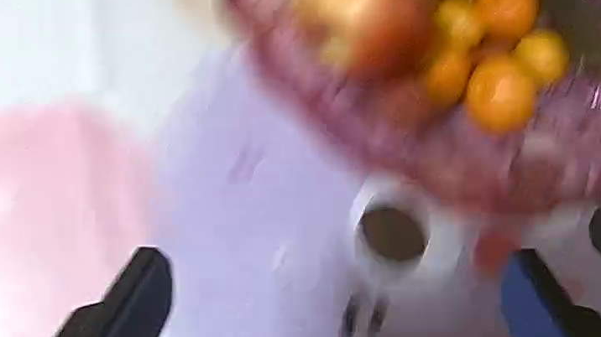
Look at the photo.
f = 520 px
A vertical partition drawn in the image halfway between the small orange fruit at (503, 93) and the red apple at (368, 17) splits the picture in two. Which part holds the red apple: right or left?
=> Left.
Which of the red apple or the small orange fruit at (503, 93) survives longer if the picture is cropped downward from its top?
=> The small orange fruit.
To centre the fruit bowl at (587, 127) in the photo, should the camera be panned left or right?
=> Right.
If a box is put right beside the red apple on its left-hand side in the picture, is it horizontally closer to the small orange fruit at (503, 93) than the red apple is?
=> No.
